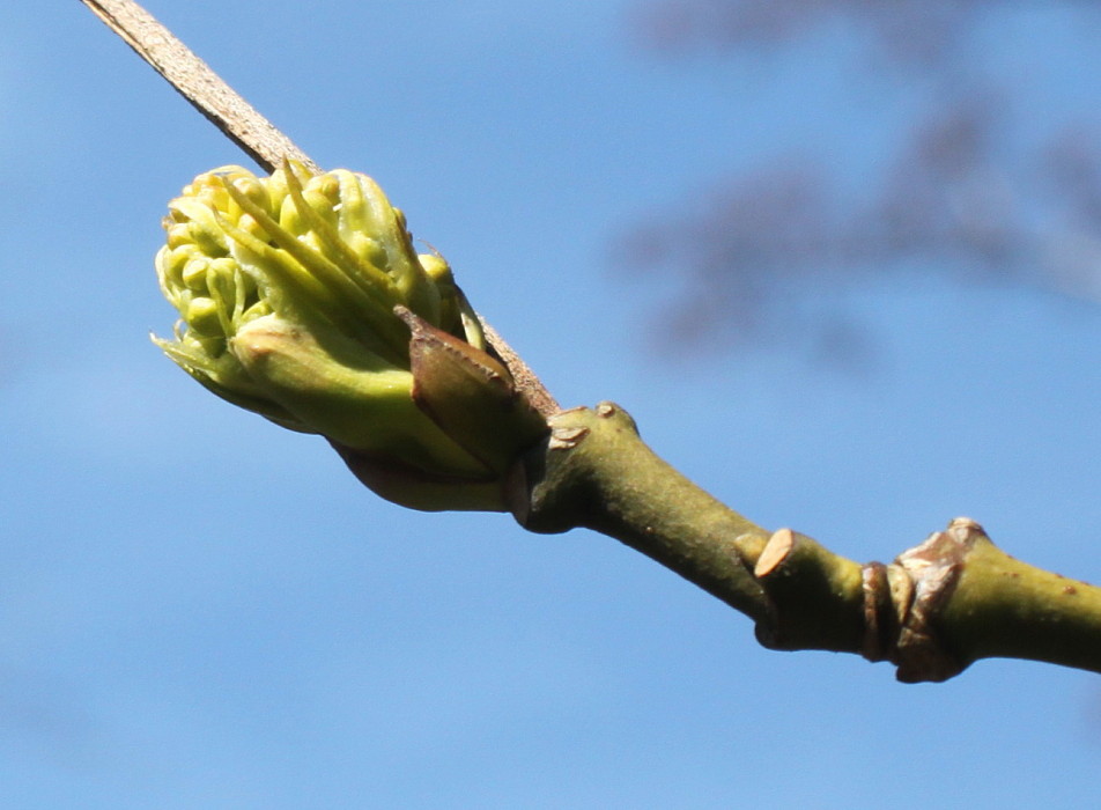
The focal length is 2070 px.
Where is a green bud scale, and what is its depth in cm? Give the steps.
Location: (341, 332)
Edges: (182, 197), (504, 471)
Apparent size = sqrt((504 - 182)^2 + (471 - 197)^2) = 423 px
True size: about 2.3 cm
Distance from the camera = focal length * true size / apparent size = 2070 * 2.3 / 423 = 11.3 cm
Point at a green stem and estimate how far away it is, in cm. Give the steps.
Location: (638, 505)
Edges: (541, 447), (766, 599)
Apparent size = sqrt((766 - 541)^2 + (599 - 447)^2) = 272 px
True size: about 1.4 cm
Distance from the camera = focal length * true size / apparent size = 2070 * 1.4 / 272 = 10.7 cm
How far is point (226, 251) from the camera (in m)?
0.11
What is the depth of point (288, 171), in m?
0.11
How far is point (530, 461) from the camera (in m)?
0.10
